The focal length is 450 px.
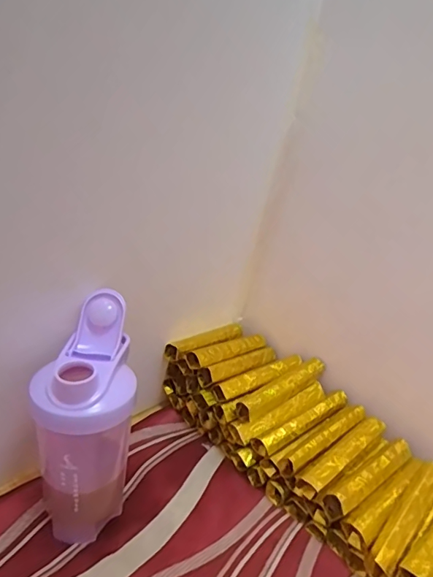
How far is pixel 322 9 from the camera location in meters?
0.496

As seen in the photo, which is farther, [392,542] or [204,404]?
[204,404]

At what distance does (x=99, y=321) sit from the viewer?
0.412 meters

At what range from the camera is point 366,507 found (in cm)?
43.1

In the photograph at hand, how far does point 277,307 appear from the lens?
64.6 cm

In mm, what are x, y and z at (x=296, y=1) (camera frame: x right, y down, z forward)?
(84, -300, 464)

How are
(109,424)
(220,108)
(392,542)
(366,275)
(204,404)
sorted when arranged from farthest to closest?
(366,275), (204,404), (220,108), (392,542), (109,424)

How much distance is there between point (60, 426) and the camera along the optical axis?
1.144 ft

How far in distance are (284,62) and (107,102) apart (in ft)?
0.843

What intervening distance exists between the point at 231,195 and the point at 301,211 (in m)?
0.103

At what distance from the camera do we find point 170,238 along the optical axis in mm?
547

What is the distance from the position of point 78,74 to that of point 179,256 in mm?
330

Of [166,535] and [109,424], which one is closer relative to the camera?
[109,424]

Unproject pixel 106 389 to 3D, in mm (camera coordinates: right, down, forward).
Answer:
(-88, 81, 362)

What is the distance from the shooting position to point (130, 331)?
61.0cm

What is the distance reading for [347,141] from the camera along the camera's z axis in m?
0.572

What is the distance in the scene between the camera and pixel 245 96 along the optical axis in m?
0.475

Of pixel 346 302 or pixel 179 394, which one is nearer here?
pixel 179 394

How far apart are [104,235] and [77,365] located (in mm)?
160

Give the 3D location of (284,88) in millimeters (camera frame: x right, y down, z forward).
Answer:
(77, -228, 509)

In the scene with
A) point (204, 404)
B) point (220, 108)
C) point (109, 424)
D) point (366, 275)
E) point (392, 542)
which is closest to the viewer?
point (109, 424)

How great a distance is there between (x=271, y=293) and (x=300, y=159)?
18.8 centimetres

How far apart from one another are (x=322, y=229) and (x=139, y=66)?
0.361 meters
